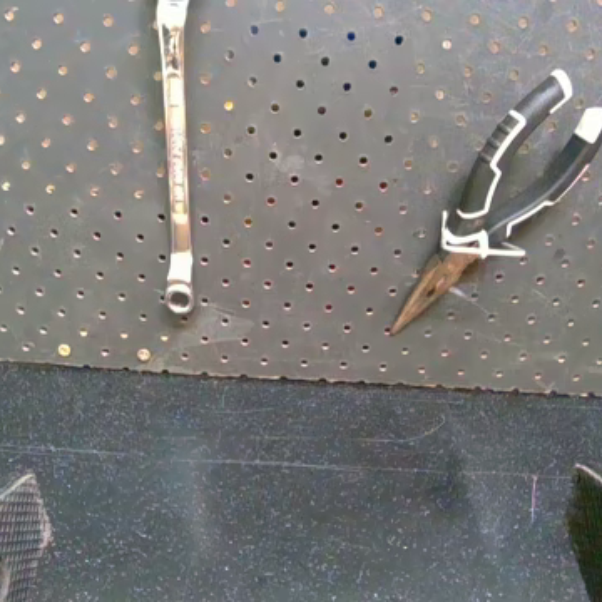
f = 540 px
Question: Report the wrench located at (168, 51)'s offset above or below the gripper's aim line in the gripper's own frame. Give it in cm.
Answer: up 6.6 centimeters

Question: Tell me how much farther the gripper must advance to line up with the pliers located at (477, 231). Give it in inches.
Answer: 8.9 inches

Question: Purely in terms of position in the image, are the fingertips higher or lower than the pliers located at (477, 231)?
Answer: lower

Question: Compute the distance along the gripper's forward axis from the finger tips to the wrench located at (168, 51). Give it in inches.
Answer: 9.3 inches

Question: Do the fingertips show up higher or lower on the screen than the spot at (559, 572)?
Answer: higher

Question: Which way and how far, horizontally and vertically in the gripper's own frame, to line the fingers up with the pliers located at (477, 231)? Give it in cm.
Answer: right 8.9 centimeters, down 2.6 centimeters

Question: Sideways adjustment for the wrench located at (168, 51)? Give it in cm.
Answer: left 8.1 centimeters

